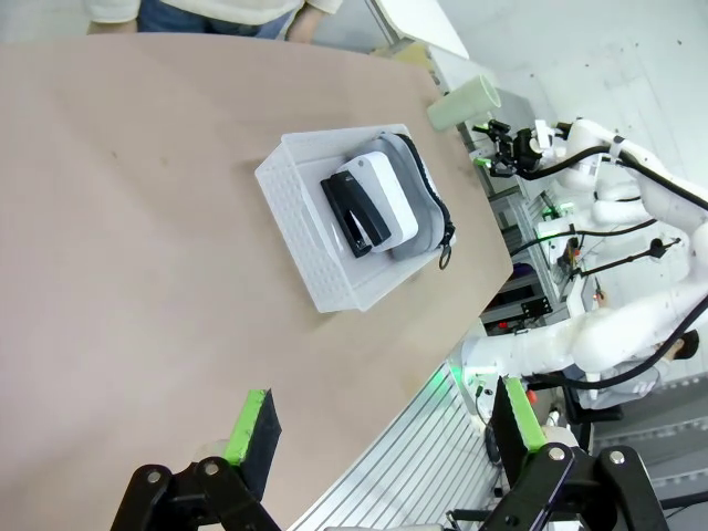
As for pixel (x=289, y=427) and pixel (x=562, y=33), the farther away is pixel (x=562, y=33).
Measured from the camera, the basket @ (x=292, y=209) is 450mm away.
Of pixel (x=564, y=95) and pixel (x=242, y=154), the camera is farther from pixel (x=564, y=95).
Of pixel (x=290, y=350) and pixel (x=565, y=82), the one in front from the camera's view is pixel (x=290, y=350).
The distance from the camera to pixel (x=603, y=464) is 80mm.
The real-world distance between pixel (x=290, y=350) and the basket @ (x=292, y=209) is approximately 160mm.
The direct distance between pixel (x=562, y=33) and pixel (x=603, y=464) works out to 2949mm.
